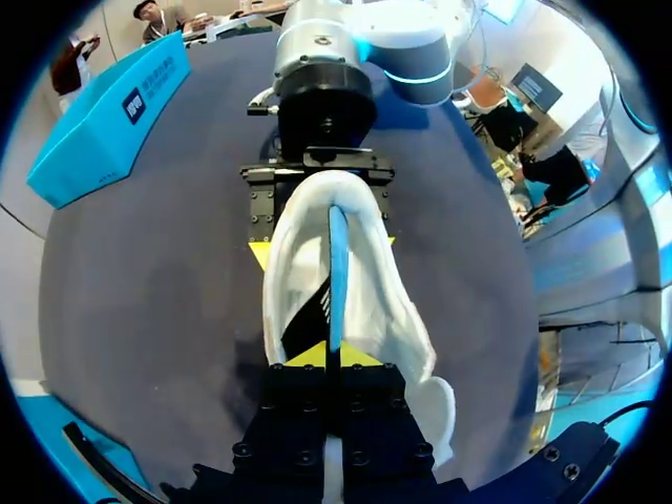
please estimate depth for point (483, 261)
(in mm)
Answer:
254 millimeters
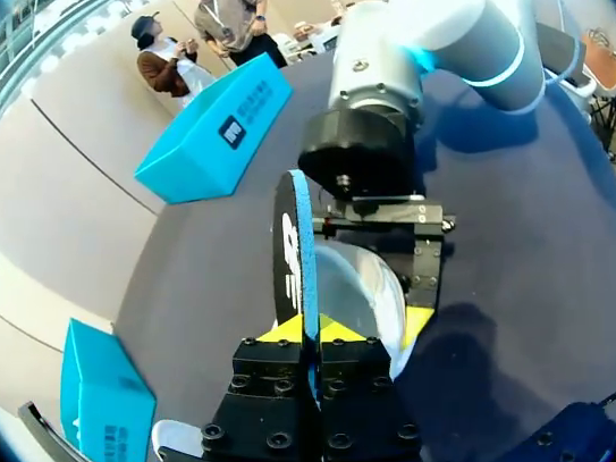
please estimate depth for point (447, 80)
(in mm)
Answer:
324 millimeters
